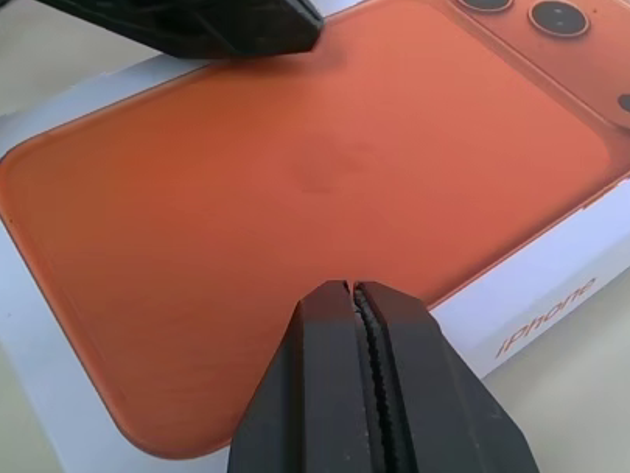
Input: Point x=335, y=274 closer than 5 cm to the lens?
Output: no
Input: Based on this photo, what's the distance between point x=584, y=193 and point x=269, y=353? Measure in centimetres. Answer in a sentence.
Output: It's about 7.1 cm.
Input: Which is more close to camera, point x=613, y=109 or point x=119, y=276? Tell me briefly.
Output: Point x=119, y=276, it seems.
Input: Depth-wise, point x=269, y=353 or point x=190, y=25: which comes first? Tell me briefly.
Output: Point x=269, y=353, I think.
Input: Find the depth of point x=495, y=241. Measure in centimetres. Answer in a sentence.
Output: I'd estimate 11.5 cm.
